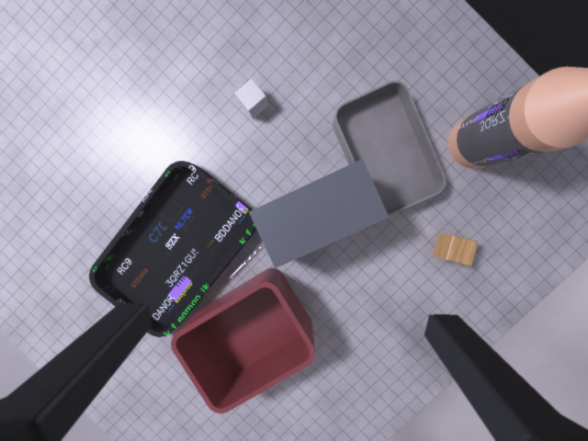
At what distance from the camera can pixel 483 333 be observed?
290 millimetres

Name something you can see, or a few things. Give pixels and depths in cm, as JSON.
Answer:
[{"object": "bottle", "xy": [525, 121], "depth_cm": 18.6}, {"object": "tray", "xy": [390, 145], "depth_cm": 28.0}, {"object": "block", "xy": [319, 213], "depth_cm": 21.8}, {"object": "bin", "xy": [245, 341], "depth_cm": 29.6}, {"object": "cube", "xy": [252, 98], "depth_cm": 26.1}]

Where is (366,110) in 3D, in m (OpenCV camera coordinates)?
(0.085, -0.129, 0.279)

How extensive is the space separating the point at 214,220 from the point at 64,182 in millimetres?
195

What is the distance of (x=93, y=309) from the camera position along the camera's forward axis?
304 millimetres

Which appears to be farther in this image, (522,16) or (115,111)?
(522,16)

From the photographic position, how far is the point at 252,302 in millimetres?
294

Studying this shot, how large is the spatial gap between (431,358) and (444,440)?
44.19 inches

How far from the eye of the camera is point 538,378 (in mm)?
970

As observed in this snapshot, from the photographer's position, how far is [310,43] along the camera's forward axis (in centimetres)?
28.0

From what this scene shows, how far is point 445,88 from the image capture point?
27.8 centimetres

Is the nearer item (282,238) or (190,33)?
(282,238)

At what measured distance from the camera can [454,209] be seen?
0.284m

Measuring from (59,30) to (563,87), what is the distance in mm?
509

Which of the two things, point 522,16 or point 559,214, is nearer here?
point 559,214

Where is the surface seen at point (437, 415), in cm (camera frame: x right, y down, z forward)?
(59.8, 81.2, 99.0)

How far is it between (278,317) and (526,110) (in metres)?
0.306

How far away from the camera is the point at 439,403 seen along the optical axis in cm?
98.7
